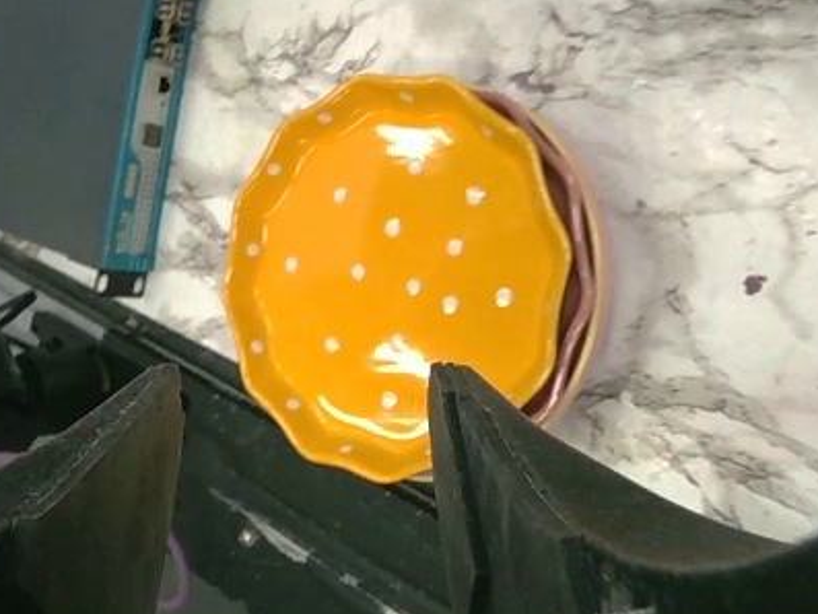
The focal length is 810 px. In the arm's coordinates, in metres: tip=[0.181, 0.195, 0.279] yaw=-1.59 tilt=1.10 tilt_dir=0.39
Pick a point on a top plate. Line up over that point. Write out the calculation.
Top plate: at (400, 248)
Spot straight below the gripper: (703, 363)
Offset right in the picture: about -0.125 m
Offset up in the picture: about 0.059 m
Picture right, in the arm's axes = (cos(yaw), sin(yaw)) = (cos(-1.59), sin(-1.59)) = (-0.019, -1.000)
Picture up, in the arm's axes = (-sin(yaw), cos(yaw)) = (1.000, -0.019)
Move = offset right * picture right + offset up * picture up = -0.125 * (-0.019, -1.000) + 0.059 * (1.000, -0.019) = (0.061, 0.124) m
New position = tip + move = (0.181, 0.195) + (0.061, 0.124) = (0.242, 0.319) m
Distance to move = sqrt(0.061^2 + 0.124^2) = 0.138 m
Lined up before the move (within 0.02 m)? 0.138 >= 0.02, so no
